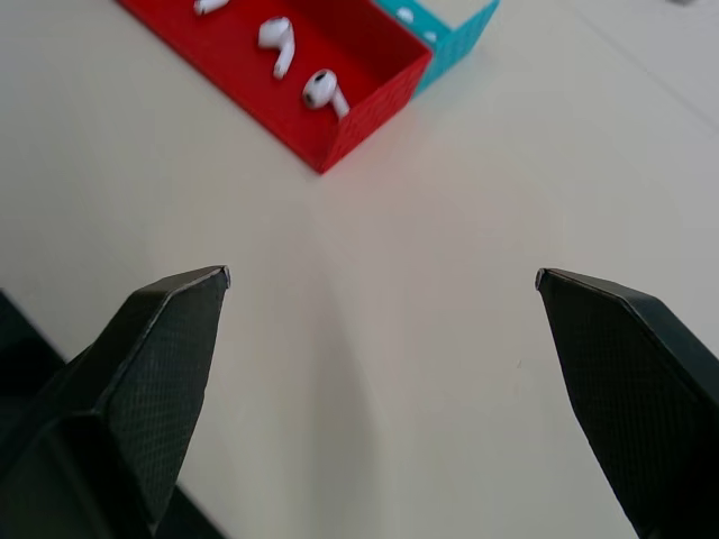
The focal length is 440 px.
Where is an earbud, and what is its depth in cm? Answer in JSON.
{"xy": [322, 90], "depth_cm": 23.8}
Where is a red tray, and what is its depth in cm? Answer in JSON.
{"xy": [348, 53], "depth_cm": 25.9}
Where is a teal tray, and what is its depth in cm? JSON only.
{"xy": [451, 45], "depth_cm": 25.9}
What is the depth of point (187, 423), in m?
0.076
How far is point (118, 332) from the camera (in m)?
0.064
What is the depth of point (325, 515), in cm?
15.8
